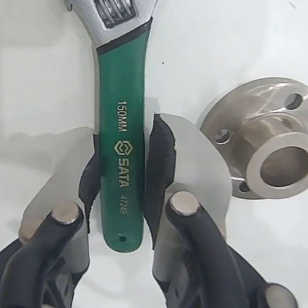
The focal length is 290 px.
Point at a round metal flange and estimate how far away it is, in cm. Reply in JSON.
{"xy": [272, 134], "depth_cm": 10.3}
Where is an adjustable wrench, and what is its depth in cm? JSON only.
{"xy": [118, 73], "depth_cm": 10.8}
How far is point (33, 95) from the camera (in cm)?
12.3
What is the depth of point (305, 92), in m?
0.110
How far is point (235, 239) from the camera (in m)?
0.156
